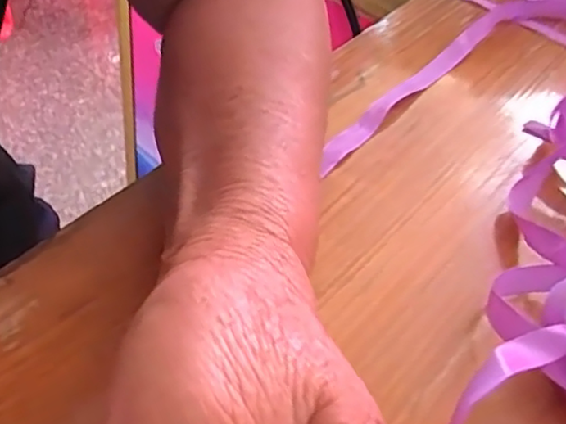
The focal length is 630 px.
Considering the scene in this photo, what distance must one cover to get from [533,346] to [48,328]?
0.496ft

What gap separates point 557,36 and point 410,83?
0.107 m

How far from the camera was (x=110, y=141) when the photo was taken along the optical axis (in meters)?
1.308

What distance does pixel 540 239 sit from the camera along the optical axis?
24.4cm

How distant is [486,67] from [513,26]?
0.044m

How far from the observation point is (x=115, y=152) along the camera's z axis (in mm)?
1292

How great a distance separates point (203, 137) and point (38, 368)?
92 mm

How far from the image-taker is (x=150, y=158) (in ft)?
3.150

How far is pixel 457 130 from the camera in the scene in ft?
1.219

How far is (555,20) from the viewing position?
0.389 metres

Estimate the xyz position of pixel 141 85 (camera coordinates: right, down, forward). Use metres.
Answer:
(-0.205, -0.181, 0.878)

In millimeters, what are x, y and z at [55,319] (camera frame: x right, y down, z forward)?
(-78, 37, 207)

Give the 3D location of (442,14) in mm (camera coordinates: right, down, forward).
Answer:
(94, -120, 394)

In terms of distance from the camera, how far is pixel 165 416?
97 millimetres

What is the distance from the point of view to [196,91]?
228 millimetres

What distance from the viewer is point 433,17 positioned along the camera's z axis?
39.1 centimetres

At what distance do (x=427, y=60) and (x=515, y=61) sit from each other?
0.152 ft
